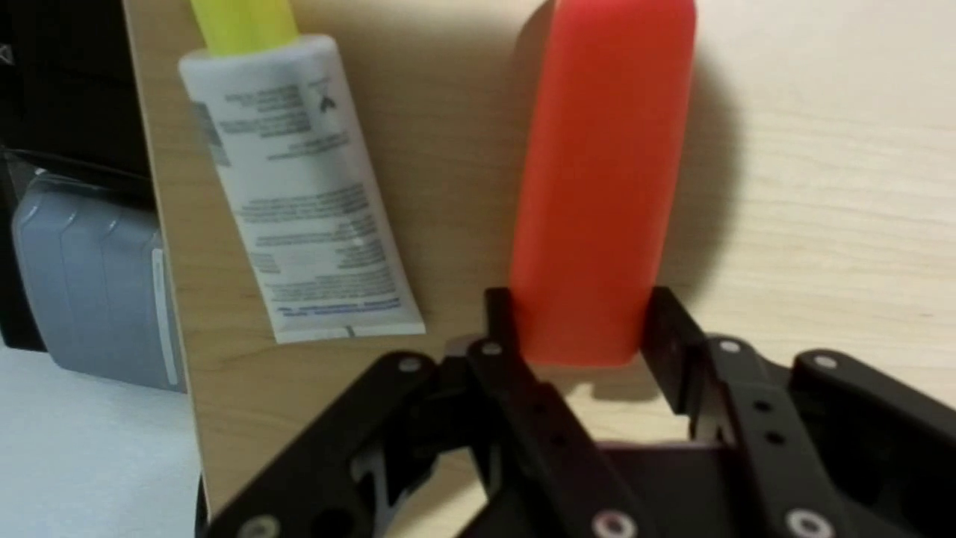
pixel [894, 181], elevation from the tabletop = 0 mm
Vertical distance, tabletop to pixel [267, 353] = 0 mm
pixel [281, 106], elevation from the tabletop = 26 mm
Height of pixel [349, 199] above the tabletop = 18 mm
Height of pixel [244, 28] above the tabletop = 24 mm
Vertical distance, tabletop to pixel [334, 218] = 19 mm
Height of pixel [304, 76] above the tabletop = 24 mm
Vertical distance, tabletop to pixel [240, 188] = 21 mm
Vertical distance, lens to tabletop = 163 mm
